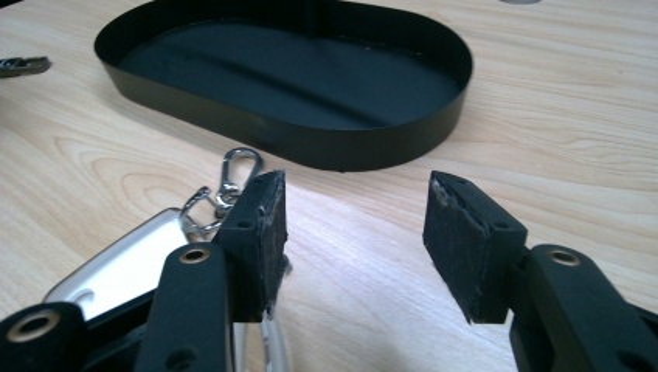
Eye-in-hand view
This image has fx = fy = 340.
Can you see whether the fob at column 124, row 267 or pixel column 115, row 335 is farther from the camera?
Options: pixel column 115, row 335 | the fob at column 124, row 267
the fob at column 124, row 267
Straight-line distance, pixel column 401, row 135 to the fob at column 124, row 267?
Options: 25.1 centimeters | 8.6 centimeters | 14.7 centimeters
14.7 centimeters
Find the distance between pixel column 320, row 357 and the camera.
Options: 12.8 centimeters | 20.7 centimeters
12.8 centimeters
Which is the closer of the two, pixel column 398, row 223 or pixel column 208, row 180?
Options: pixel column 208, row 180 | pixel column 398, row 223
pixel column 398, row 223
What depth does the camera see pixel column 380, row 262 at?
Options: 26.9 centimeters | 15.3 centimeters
15.3 centimeters
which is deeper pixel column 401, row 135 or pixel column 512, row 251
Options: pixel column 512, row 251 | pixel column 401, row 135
pixel column 401, row 135
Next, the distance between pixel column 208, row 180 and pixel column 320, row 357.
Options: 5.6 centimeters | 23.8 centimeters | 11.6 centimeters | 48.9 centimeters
11.6 centimeters
